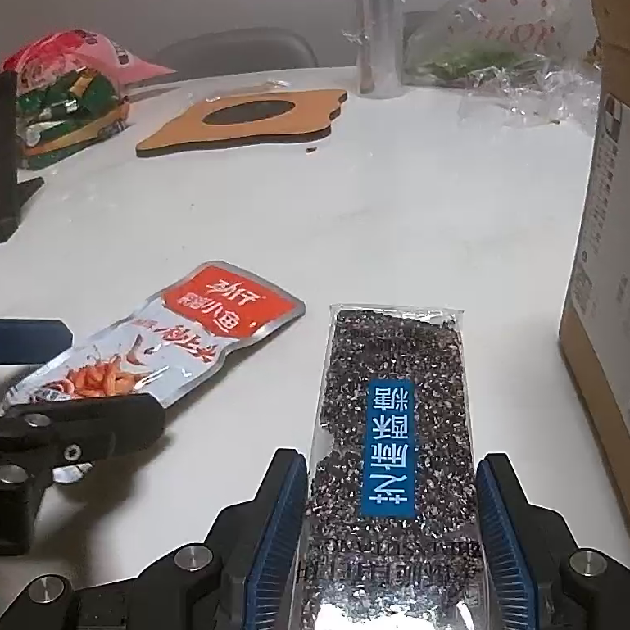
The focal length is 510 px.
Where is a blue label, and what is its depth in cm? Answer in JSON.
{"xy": [391, 399], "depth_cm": 14.0}
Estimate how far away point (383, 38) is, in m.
0.481
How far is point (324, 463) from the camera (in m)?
0.125
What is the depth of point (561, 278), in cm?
23.0
